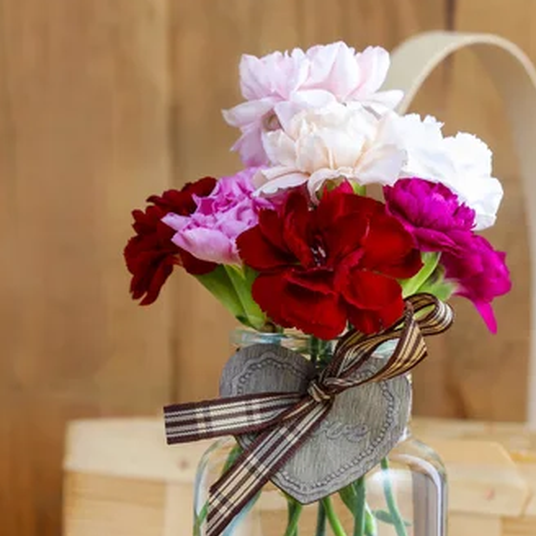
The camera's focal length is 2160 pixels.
### For this image, is the striped ribbon bow less than 310 millimeters away from the camera? Yes or no?
No

### Could you estimate how far the bouquet of carnations seen at (322, 428) is from the camera? Answer in a sentence.
The depth of the bouquet of carnations seen at (322, 428) is 643 millimeters.

### How far would I have to move to get from the heart-shaped tag seen at (337, 433) to pixel (254, 245) in a straight line? Answer in a sentence.
The distance separating the heart-shaped tag seen at (337, 433) and pixel (254, 245) is roughly 65 millimeters.

### What's the camera depth reading for the red carnation seen at (329, 263)? Answer in a sentence.
Measured from the camera, the red carnation seen at (329, 263) is 610 millimeters away.

### Estimate, in the real 3D scene, the distance from the pink carnation seen at (306, 87) to the bouquet of carnations seen at (322, 428). Answer in a sentence.
The actual distance between the pink carnation seen at (306, 87) and the bouquet of carnations seen at (322, 428) is close to 101 millimeters.

